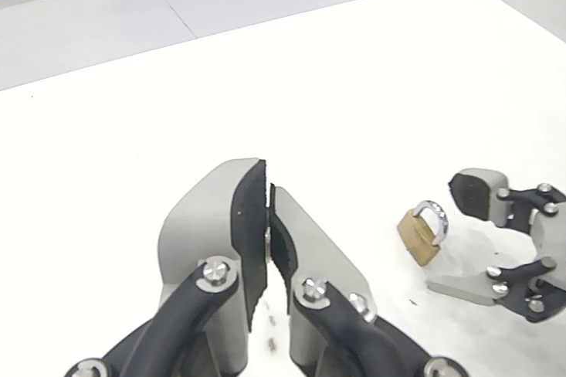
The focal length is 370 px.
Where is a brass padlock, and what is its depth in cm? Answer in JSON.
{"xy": [420, 239], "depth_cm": 33.1}
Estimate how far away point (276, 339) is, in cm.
29.5
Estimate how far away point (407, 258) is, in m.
0.347
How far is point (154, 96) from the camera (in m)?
0.447
